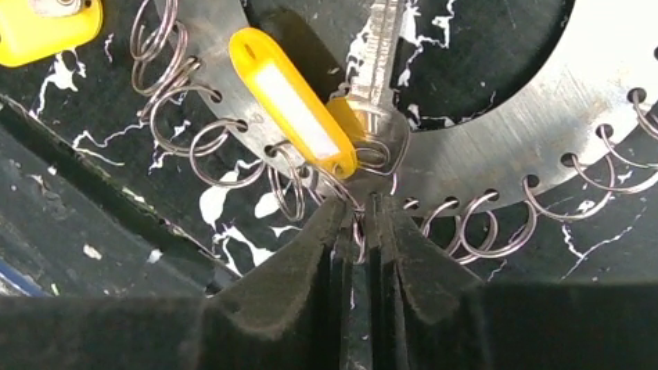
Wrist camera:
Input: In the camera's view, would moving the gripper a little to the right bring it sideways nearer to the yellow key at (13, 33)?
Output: No.
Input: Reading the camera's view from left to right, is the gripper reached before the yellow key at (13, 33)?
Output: No.
